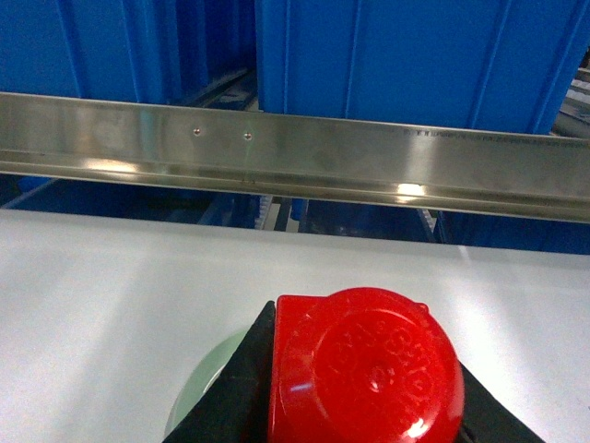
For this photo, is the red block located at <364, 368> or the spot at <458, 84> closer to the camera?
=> red block located at <364, 368>
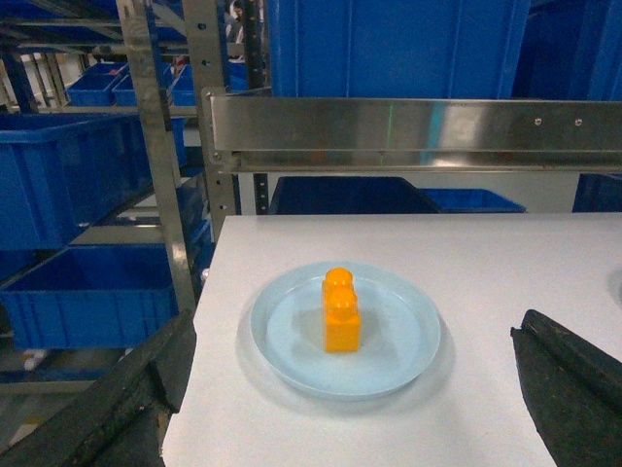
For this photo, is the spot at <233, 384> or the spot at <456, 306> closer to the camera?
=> spot at <233, 384>
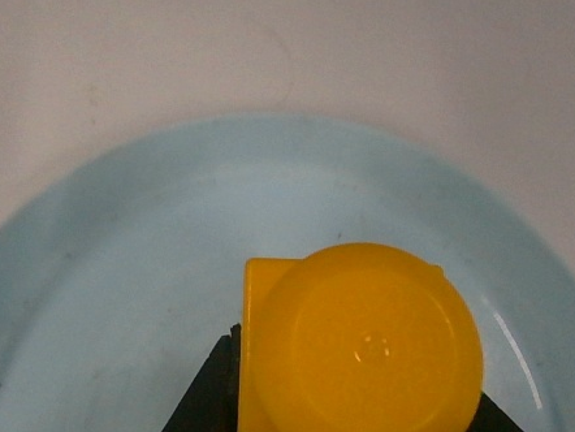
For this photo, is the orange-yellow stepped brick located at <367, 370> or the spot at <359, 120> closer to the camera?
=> orange-yellow stepped brick located at <367, 370>
